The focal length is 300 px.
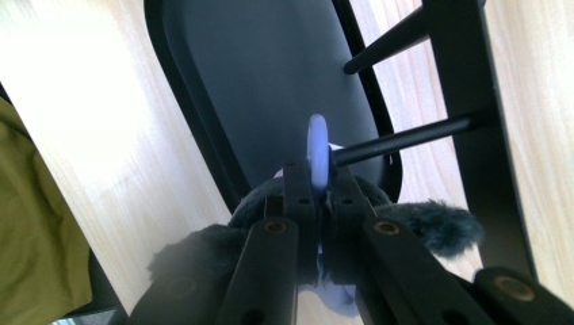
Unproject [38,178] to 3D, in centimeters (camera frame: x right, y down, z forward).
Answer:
(-28.8, 1.9, 33.9)

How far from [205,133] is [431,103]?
0.677ft

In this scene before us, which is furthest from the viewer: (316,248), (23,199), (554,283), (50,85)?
(23,199)

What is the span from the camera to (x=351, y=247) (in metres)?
0.077

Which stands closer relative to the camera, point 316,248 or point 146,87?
point 316,248

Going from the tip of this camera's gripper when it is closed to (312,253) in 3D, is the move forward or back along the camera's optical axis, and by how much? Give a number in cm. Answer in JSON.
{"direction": "back", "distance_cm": 3.4}

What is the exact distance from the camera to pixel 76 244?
0.370m

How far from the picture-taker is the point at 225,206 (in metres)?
0.289

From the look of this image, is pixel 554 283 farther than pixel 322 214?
Yes

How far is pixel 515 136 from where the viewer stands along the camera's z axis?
0.266 m

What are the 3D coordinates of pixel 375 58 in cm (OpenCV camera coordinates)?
(5.3, -6.2, 17.6)

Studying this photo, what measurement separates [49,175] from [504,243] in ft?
1.408

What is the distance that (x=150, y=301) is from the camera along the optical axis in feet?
0.178

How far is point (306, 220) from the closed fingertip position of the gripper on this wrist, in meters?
0.036

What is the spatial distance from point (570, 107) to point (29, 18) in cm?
48.4

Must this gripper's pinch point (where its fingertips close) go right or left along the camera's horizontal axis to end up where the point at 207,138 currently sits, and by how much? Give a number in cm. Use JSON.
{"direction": "left", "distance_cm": 8.2}

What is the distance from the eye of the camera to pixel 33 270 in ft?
1.188

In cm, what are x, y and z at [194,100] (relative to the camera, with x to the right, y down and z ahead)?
(-8.4, -5.6, 26.7)

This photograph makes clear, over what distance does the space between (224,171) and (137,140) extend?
8.7cm

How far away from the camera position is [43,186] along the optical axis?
0.342 m

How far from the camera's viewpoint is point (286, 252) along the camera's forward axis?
0.206 feet

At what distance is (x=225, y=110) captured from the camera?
10.52 inches

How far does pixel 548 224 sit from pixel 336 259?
31.7 centimetres

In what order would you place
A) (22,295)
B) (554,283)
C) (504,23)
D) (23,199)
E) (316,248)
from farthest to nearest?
1. (22,295)
2. (23,199)
3. (554,283)
4. (504,23)
5. (316,248)

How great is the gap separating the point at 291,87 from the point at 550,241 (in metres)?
0.293

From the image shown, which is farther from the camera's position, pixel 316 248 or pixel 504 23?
pixel 504 23

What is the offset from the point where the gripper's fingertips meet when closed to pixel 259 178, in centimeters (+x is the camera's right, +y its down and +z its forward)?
(-3.5, 0.9, 16.8)
